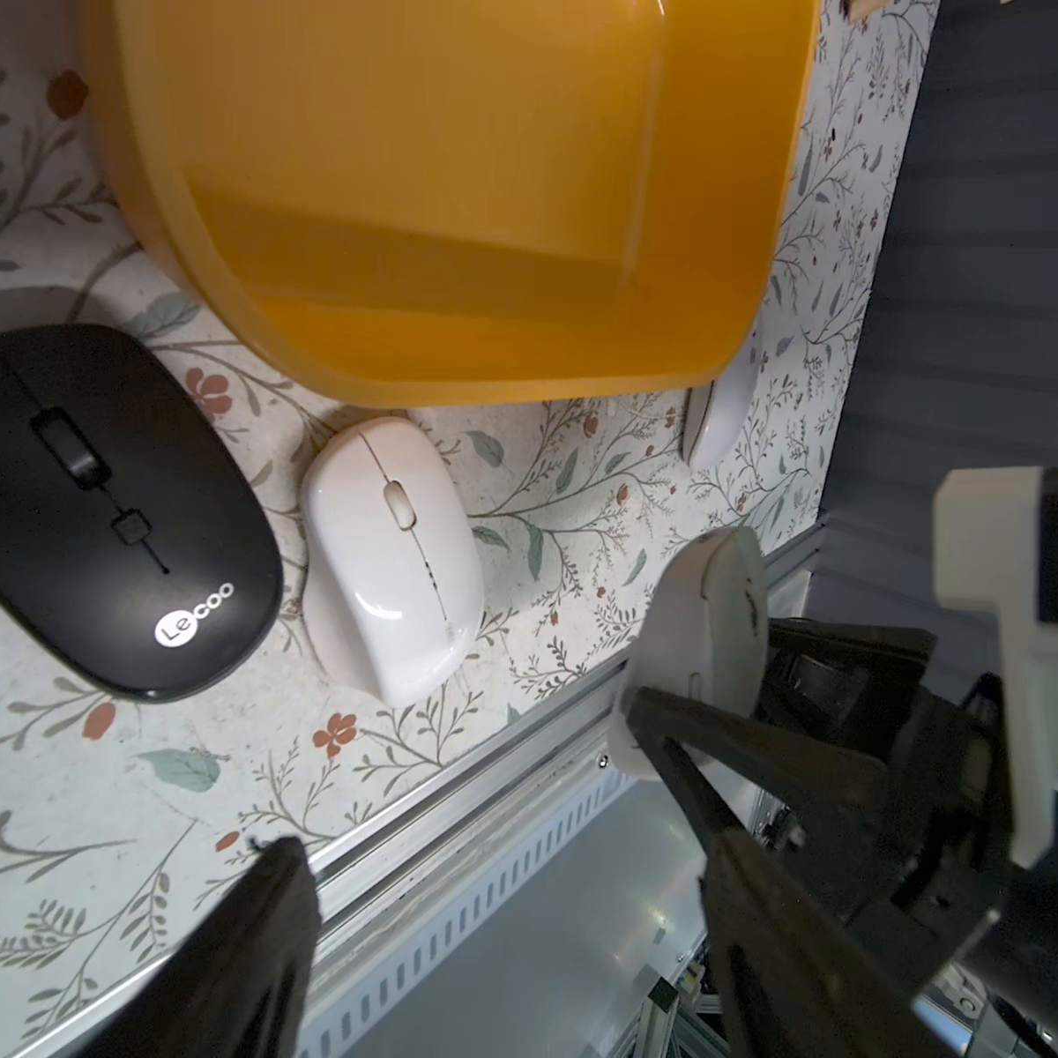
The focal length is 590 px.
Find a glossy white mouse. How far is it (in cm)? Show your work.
Position in the image: (391, 604)
Edges: (309, 562), (480, 562)
Size in pixels = 480 - 309 = 171 px
True size ≈ 6.2 cm
Depth = focal length · true size / size in pixels = 590 · 6.2 / 171 = 21.4 cm
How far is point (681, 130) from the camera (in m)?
0.256
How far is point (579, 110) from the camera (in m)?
0.231
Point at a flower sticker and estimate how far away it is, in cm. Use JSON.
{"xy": [339, 733], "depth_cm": 23.5}
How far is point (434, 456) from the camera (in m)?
0.207
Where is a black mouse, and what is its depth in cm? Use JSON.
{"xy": [79, 487], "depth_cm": 12.9}
